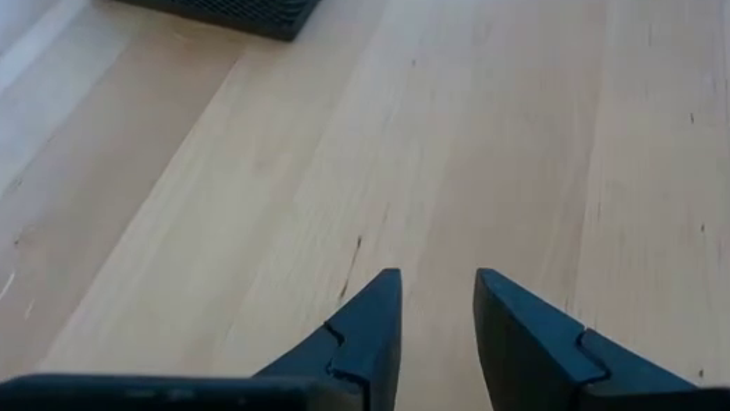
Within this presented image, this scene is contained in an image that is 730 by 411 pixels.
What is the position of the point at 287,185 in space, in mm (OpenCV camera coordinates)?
(-26, -7, 154)

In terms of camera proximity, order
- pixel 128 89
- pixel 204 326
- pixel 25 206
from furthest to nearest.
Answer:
pixel 128 89, pixel 25 206, pixel 204 326

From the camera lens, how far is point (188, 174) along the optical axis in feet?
0.52

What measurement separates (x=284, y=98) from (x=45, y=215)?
0.293 ft

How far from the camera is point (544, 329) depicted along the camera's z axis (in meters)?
0.07

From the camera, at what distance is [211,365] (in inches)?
4.92

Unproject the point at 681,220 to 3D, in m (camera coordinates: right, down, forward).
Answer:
(0.103, 0.005, 0.140)

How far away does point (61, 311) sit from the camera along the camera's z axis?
0.14 m

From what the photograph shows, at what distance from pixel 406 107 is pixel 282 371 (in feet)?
0.41

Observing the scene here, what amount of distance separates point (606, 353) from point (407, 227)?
0.275 ft

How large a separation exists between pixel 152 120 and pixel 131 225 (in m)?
0.04

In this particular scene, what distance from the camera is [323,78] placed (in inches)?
7.01

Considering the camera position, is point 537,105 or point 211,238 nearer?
point 211,238

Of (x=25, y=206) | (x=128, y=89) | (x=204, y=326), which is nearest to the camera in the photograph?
(x=204, y=326)

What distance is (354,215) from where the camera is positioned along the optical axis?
147mm

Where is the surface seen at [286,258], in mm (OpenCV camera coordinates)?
(-24, 16, 140)

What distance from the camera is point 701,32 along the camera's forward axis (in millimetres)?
183

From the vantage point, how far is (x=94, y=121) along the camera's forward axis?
0.563 feet

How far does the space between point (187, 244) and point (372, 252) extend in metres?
0.06

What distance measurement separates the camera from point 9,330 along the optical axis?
13.2cm

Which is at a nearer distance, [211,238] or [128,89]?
[211,238]

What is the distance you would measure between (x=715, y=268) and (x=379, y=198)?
10.6 cm
